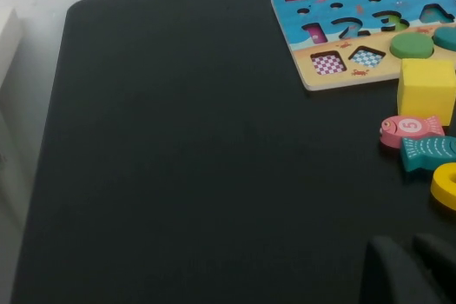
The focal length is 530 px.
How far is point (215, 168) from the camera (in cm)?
37.5
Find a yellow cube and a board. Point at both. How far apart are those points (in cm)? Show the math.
Yellow cube: at (427, 89), depth ≈ 37.0 cm
Board: at (340, 25), depth ≈ 50.3 cm
Difference across the image ≈ 7.7 cm
Depth difference = 50.3 - 37.0 = 13.3 cm
Distance = √(difference across the image² + depth difference²) = √(7.7² + 13.3²) = 15.4 cm
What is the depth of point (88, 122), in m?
0.438
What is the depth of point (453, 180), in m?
0.331
